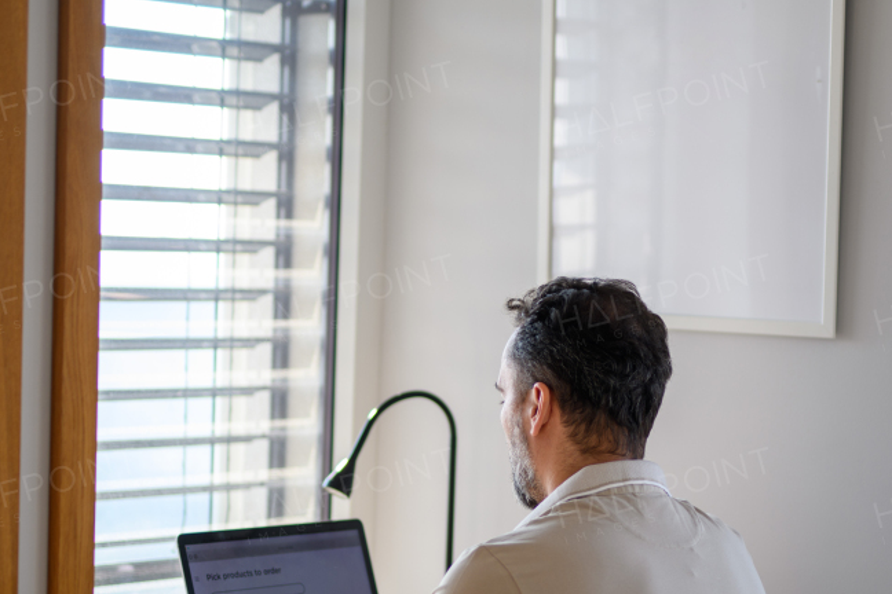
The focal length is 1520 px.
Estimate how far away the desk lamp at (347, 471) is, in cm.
259.0
